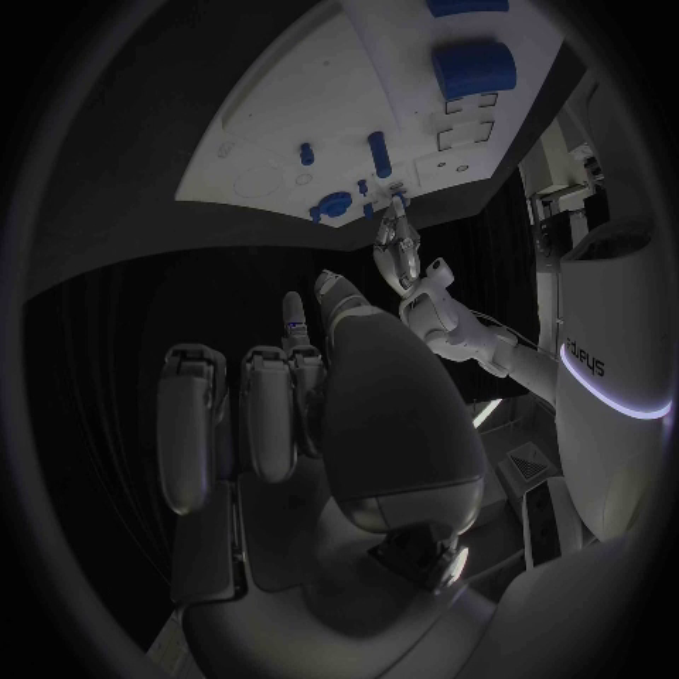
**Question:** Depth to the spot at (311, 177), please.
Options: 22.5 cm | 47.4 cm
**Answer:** 22.5 cm

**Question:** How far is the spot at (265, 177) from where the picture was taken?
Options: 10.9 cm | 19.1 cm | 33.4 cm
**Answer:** 19.1 cm

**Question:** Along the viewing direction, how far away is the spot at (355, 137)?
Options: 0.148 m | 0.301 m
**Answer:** 0.148 m

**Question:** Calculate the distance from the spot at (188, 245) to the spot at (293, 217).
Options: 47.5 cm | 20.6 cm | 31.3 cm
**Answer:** 20.6 cm

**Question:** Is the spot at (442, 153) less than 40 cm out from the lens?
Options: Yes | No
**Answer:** Yes

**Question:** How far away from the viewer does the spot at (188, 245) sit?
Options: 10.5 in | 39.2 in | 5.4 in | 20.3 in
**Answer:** 10.5 in

